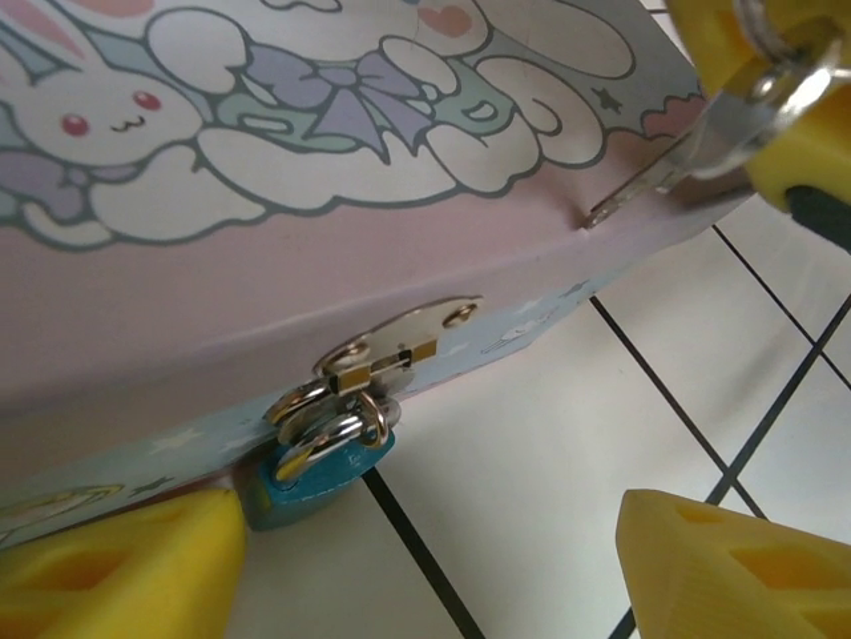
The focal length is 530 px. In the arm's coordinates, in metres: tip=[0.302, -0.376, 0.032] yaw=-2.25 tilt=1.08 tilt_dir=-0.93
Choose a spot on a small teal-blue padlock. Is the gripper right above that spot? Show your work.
Small teal-blue padlock: at (319, 469)
Going straight down, the gripper lands at: (383, 536)
Gap right in the picture ≈ -0.019 m
Gap up in the picture ≈ 0.008 m
Picture right, in the arm's axes = (cos(yaw), sin(yaw)) = (cos(-2.25), sin(-2.25)) = (-0.628, -0.778)
Picture up, in the arm's axes = (-sin(yaw), cos(yaw)) = (0.778, -0.628)
Move = gap right · picture right + gap up · picture up = -0.019 · (-0.628, -0.778) + 0.008 · (0.778, -0.628) = (0.018, 0.010) m
Goal = tip + move = (0.302, -0.376) + (0.018, 0.010) = (0.320, -0.366) m
Length of the move = √(0.018² + 0.010²) = 0.021 m
Lined up (within 0.02 m)? 0.021 ≥ 0.02, so no
